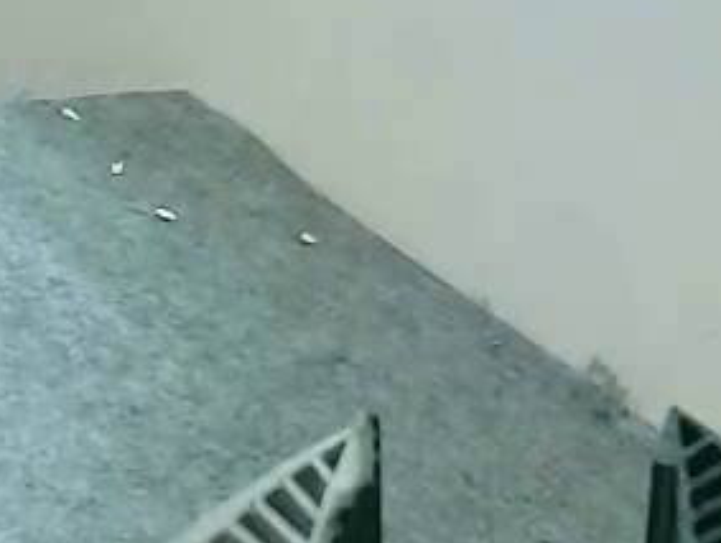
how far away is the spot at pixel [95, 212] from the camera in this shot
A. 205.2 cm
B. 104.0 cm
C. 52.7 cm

C. 52.7 cm

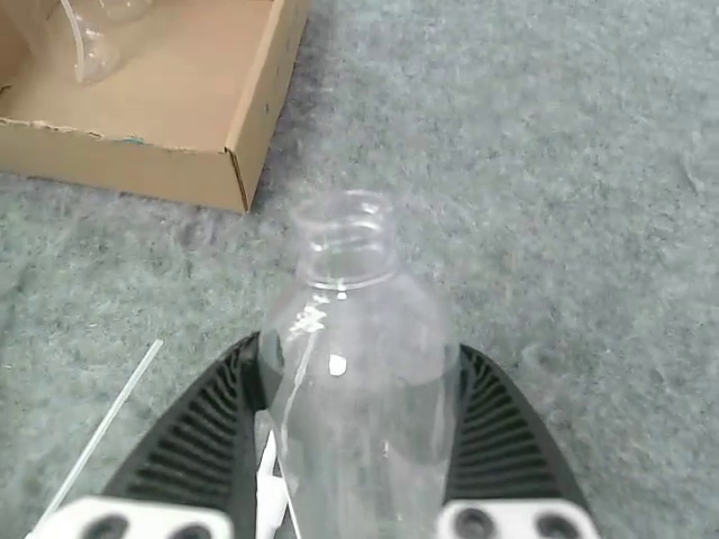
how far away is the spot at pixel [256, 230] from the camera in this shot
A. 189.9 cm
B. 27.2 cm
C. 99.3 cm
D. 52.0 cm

B. 27.2 cm

